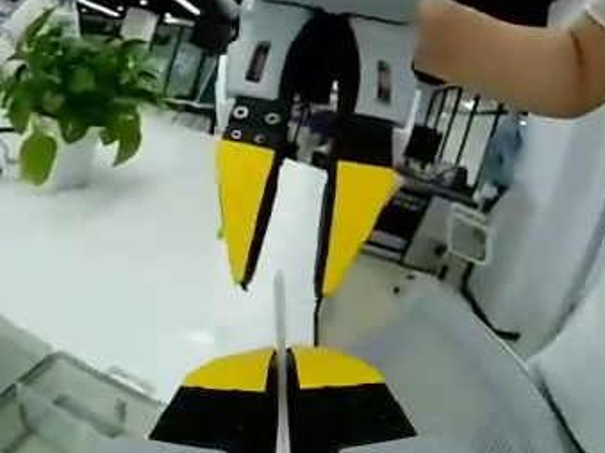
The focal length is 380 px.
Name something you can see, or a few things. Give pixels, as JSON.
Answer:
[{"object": "thin clear divider", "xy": [279, 321]}]

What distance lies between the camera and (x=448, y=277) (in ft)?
9.934

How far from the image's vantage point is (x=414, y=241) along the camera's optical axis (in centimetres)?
310.4

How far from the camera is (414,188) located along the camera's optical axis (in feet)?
9.766

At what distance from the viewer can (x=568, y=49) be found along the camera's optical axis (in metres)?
0.259

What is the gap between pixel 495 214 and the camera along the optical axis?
8.535 feet

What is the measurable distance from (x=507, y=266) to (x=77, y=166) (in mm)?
2557

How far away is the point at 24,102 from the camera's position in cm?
47.2

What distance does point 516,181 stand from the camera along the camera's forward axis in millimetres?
2472

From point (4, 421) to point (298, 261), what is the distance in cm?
54.1

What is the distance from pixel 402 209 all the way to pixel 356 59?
9.888 feet

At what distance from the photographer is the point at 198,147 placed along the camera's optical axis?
138.3 cm

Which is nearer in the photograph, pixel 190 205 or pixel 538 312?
pixel 190 205

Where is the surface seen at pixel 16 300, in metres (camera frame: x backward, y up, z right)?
(-0.297, -0.085, -0.286)

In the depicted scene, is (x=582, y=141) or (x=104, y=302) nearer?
(x=104, y=302)

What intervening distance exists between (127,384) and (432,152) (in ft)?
11.669

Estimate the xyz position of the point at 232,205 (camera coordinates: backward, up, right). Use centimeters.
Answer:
(-12.7, 0.7, -2.4)

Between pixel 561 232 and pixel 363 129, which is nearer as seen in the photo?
pixel 363 129
